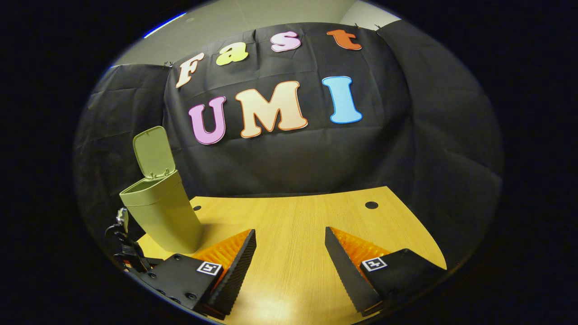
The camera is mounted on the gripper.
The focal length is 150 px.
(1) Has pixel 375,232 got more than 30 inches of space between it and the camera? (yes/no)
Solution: No.
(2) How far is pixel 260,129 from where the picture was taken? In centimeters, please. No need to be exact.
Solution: Approx. 67 centimeters.
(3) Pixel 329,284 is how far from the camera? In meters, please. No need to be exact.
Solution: Approx. 0.23 meters.
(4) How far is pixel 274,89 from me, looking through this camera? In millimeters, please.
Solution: Approx. 610 millimeters.
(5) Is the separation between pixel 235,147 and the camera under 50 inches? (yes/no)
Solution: Yes.
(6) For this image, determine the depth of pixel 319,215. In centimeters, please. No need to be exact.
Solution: Approx. 49 centimeters.
